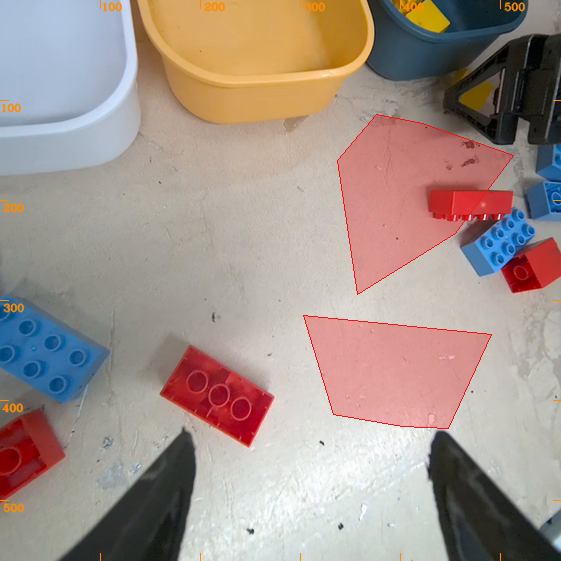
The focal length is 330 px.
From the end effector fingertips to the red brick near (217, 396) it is 5.3 inches.
